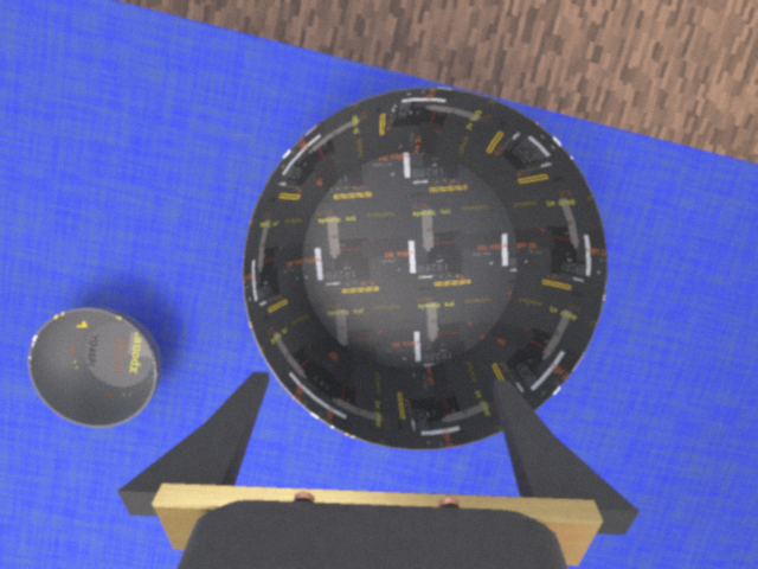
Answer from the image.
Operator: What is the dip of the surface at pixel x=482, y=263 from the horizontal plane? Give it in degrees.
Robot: approx. 0 degrees
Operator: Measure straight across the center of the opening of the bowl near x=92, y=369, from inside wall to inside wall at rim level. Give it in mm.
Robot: approx. 100 millimeters
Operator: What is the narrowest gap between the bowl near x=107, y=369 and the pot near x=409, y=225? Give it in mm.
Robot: approx. 110 millimeters
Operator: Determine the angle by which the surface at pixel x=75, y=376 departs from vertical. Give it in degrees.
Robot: approx. 40 degrees
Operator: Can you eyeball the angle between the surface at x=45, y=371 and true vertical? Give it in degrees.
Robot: approx. 18 degrees
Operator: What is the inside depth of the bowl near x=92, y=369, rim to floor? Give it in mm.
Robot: approx. 35 millimeters
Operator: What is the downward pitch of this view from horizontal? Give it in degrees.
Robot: approx. 81 degrees
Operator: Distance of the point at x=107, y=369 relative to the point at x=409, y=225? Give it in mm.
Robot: approx. 307 millimeters
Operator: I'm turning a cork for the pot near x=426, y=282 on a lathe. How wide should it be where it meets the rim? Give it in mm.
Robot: approx. 241 millimeters
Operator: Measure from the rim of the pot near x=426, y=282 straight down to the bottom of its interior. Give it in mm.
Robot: approx. 102 millimeters
